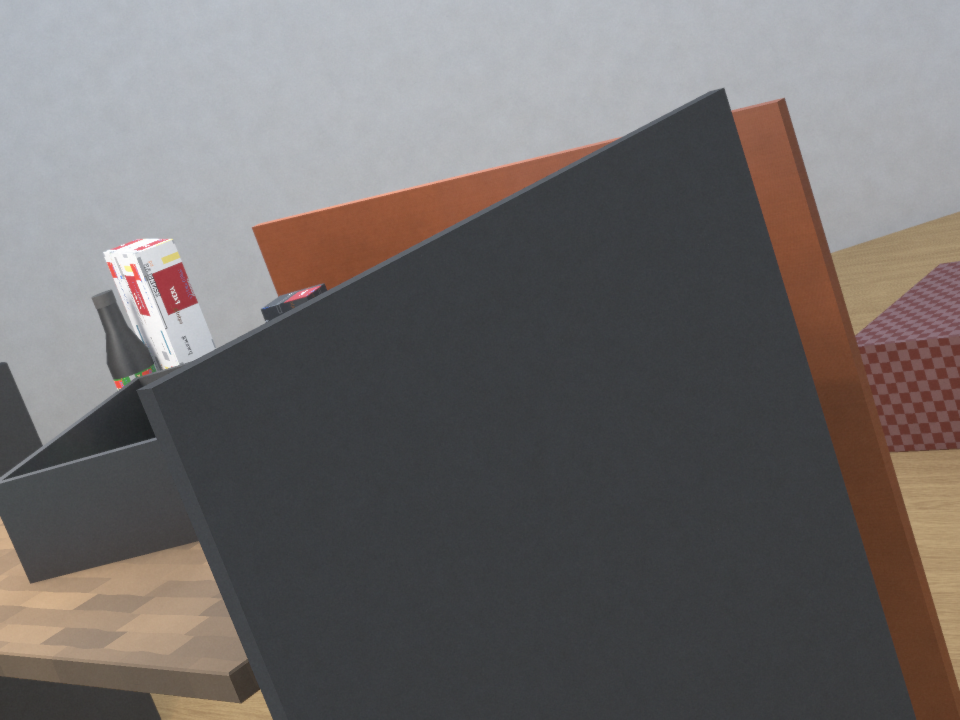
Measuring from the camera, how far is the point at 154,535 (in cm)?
164.7

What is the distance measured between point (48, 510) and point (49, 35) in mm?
3863

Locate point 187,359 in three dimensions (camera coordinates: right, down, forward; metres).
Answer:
(-0.388, -0.001, 2.023)

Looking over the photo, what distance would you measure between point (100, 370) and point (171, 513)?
13.051 ft

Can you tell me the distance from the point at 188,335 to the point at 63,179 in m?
3.501

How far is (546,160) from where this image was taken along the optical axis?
85.52 inches

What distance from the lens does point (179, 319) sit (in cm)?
201.4

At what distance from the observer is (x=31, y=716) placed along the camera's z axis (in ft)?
9.923

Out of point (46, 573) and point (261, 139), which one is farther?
point (261, 139)

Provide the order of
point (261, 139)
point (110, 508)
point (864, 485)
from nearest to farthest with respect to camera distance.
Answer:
point (110, 508), point (864, 485), point (261, 139)

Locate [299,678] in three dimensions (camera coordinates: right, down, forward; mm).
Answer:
(-143, 253, 1209)

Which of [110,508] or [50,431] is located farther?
[50,431]

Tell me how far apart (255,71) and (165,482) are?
147.58 inches

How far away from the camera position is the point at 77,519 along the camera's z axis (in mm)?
1663

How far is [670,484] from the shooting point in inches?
62.14

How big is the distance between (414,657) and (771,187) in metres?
0.918

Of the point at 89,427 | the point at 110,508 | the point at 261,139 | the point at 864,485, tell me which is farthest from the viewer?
the point at 261,139

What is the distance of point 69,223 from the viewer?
17.526 feet

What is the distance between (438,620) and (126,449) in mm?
471

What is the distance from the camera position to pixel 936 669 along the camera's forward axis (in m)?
2.096

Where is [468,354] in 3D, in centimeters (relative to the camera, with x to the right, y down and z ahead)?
(-1.0, -0.5, 138.0)

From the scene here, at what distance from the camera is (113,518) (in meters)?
1.652
